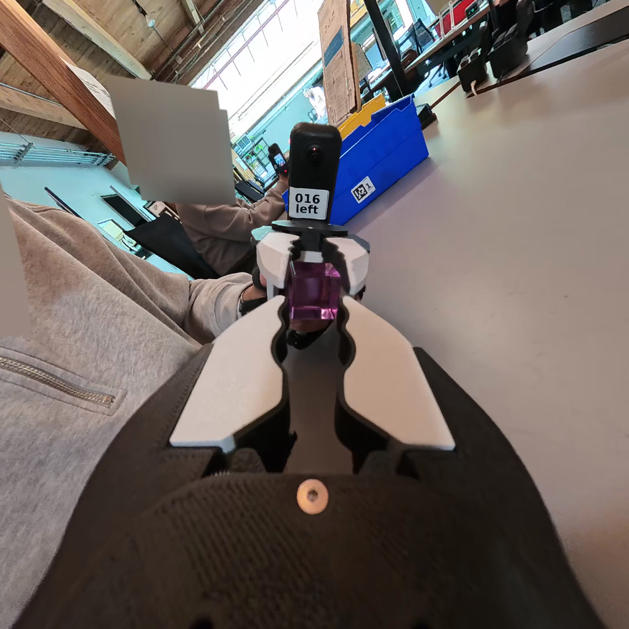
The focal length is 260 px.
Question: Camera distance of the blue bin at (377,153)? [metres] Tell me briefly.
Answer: Around 0.469 m.

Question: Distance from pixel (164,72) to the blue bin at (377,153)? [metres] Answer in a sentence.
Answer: My estimate is 6.594 m.

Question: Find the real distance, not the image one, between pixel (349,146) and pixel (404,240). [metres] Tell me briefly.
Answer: Best guess: 0.434 m.

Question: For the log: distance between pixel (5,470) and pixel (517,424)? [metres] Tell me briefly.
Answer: 0.283 m

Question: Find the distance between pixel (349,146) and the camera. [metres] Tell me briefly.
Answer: Somewhere near 0.639 m.

